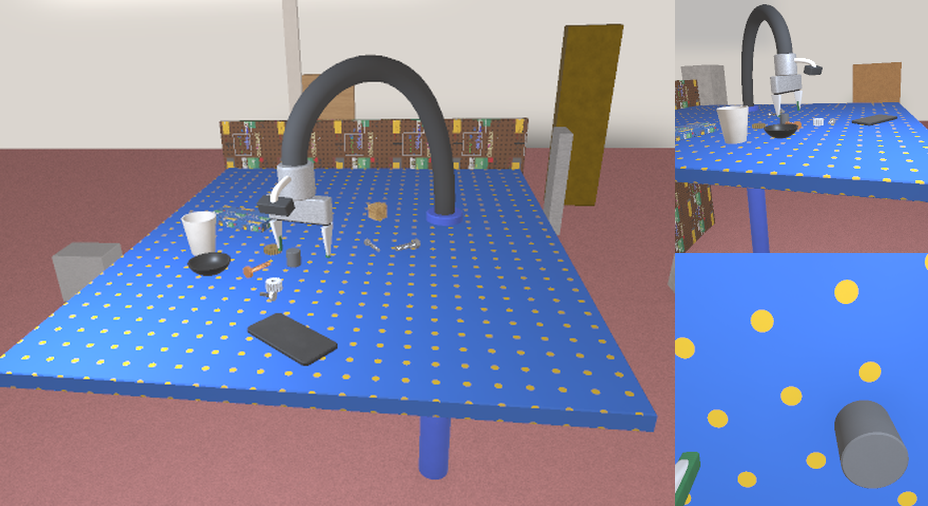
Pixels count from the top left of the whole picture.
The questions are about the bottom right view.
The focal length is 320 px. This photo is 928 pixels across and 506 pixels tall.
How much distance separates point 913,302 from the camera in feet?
0.493

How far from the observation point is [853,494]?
0.640 feet

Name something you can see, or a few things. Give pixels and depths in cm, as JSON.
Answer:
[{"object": "cylinder", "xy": [870, 445], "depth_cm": 14.3}]

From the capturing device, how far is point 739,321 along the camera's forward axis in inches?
6.06

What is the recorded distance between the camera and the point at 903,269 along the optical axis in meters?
0.144

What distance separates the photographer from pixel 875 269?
144 millimetres

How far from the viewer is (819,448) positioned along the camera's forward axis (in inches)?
7.19
